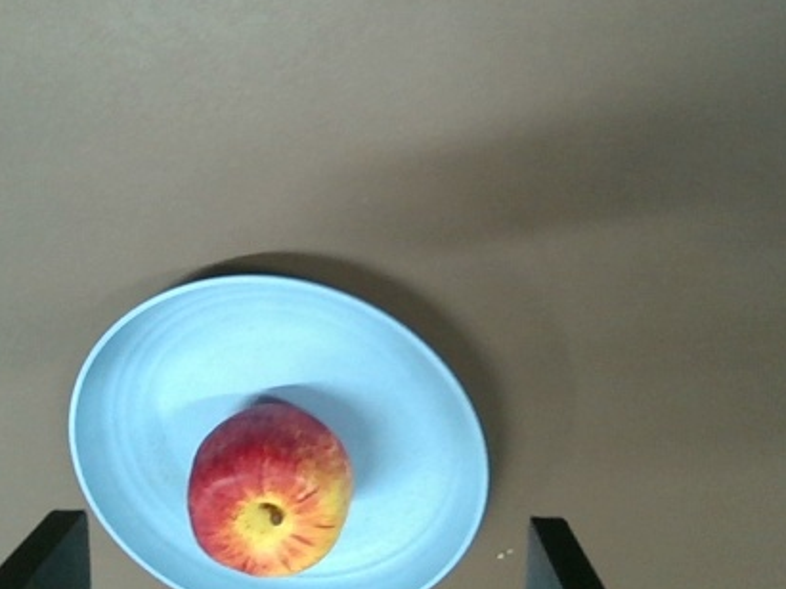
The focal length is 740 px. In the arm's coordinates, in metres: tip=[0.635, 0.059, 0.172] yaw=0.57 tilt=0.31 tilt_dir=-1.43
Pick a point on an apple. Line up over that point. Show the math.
Apple: pixel (270, 480)
Where the gripper would land: (384, 276)
Offset right in the image ≈ -0.041 m
Offset up in the image ≈ -0.068 m
Image right, in the arm's axes = (cos(yaw), sin(yaw)) = (cos(0.57), sin(0.57)) = (0.842, 0.540)
Image up, in the arm's axes = (-sin(yaw), cos(yaw)) = (-0.540, 0.842)
Move = offset right * image right + offset up * image up = -0.041 * (0.842, 0.540) + (-0.068) * (-0.540, 0.842) = (0.002, -0.079) m
New position = tip + move = (0.635, 0.059) + (0.002, -0.079) = (0.637, -0.020) m
Distance to move = sqrt(0.002^2 + (-0.079)^2) = 0.079 m
Already lined up (within 0.02 m)? 0.079 >= 0.02, so no
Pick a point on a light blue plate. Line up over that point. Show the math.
Light blue plate: pixel (211, 347)
Where the gripper would land: (384, 276)
Offset right in the image ≈ -0.081 m
Offset up in the image ≈ -0.038 m
Image right, in the arm's axes = (cos(yaw), sin(yaw)) = (cos(0.57), sin(0.57)) = (0.842, 0.540)
Image up, in the arm's axes = (-sin(yaw), cos(yaw)) = (-0.540, 0.842)
Move = offset right * image right + offset up * image up = -0.081 * (0.842, 0.540) + (-0.038) * (-0.540, 0.842) = (-0.048, -0.076) m
New position = tip + move = (0.635, 0.059) + (-0.048, -0.076) = (0.587, -0.017) m
Distance to move = sqrt((-0.048)^2 + (-0.076)^2) = 0.090 m
Already lined up (within 0.02 m)? 0.090 >= 0.02, so no
